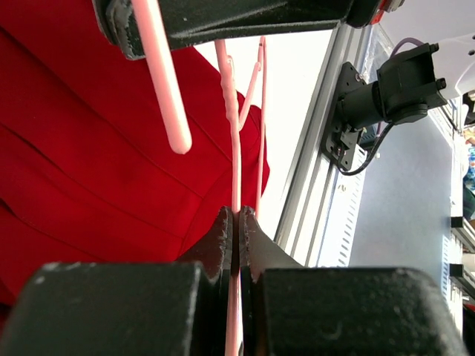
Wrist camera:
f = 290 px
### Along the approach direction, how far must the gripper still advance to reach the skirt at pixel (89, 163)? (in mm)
71 mm

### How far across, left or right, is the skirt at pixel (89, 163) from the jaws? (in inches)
Left 4.5 in

